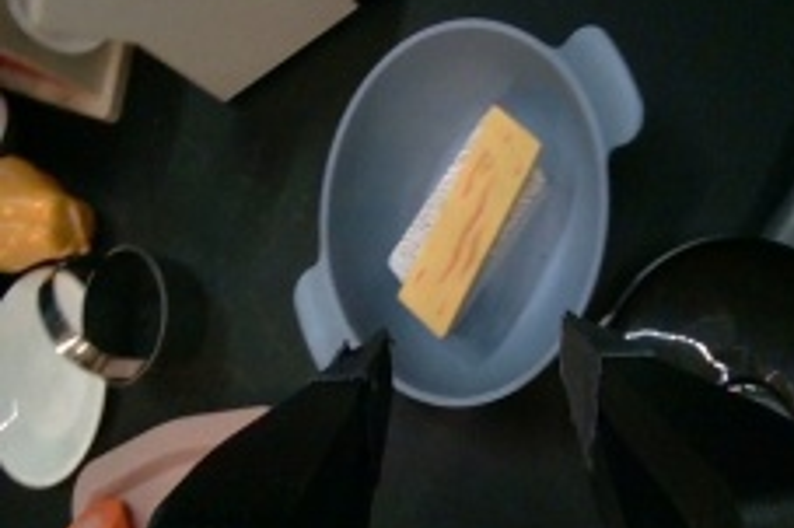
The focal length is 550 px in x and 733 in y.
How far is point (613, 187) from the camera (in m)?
0.26
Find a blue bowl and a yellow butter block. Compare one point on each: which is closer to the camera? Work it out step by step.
Blue bowl: pixel (379, 173), depth ≈ 26.0 cm
Yellow butter block: pixel (473, 218), depth ≈ 23.5 cm
Depths: 23.5 < 26.0
Closer to the camera: yellow butter block
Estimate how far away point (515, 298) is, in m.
0.26
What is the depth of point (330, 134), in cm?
30.1
